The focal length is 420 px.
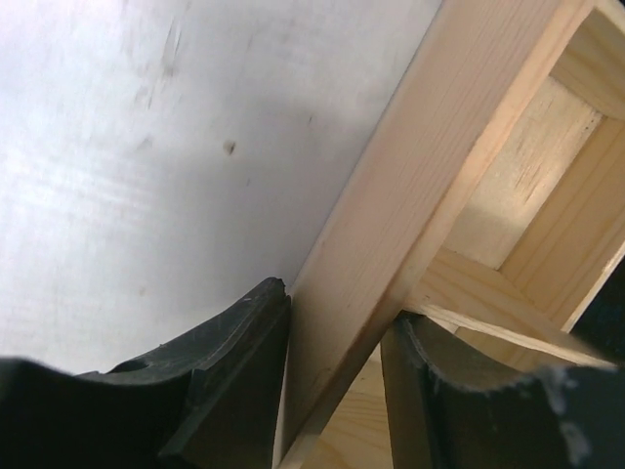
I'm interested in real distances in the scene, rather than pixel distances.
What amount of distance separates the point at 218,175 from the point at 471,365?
0.095 metres

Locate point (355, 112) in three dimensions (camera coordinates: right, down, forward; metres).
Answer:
(0.014, -0.039, 0.134)

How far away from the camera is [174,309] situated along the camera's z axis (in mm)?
153

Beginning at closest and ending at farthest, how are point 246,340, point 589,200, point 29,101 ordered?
point 246,340, point 29,101, point 589,200

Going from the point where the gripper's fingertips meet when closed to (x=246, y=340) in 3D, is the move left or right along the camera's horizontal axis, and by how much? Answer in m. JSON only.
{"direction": "left", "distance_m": 0.021}

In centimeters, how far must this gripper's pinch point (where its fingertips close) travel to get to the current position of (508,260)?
7.5

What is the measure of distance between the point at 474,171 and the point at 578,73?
0.206ft

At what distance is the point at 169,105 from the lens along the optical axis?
12.4cm

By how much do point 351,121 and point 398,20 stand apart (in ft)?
0.107

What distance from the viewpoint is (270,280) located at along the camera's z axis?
0.461ft

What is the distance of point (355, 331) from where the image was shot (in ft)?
0.345

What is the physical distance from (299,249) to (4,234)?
3.50 inches

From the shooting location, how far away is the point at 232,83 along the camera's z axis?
12.4cm

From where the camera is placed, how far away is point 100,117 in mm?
122

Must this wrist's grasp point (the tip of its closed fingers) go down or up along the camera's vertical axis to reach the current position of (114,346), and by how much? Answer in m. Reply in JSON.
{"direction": "down", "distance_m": 0.021}

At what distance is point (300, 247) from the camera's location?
0.151 meters

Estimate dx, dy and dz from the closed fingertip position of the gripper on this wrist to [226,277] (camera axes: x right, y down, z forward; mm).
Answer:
(-37, -3, 2)

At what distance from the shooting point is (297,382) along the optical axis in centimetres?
12.4

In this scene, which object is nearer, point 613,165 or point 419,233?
point 419,233

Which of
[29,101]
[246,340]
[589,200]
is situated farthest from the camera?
[589,200]

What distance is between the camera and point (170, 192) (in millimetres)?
135

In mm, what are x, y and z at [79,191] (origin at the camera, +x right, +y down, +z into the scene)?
(-68, -13, 130)

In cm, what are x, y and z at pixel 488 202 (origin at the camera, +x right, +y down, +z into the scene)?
(6.7, -1.2, 15.4)

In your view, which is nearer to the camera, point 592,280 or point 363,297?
point 363,297

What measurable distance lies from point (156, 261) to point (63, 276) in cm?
2.8

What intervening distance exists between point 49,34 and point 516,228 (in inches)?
6.38

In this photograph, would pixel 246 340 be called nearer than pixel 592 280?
Yes
